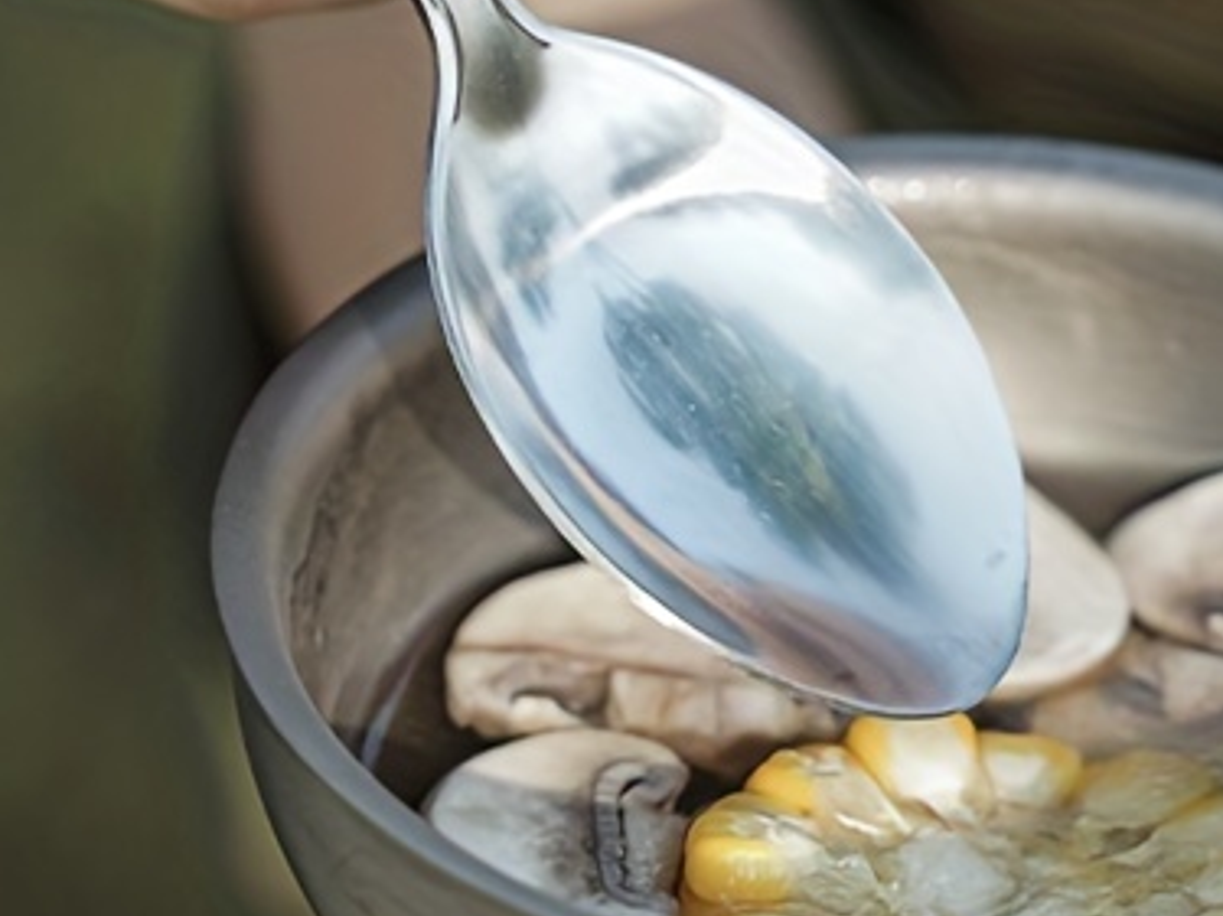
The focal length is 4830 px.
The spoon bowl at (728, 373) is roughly 4 cm across.
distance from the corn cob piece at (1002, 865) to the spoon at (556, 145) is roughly 7 cm
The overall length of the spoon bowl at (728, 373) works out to 7 cm.
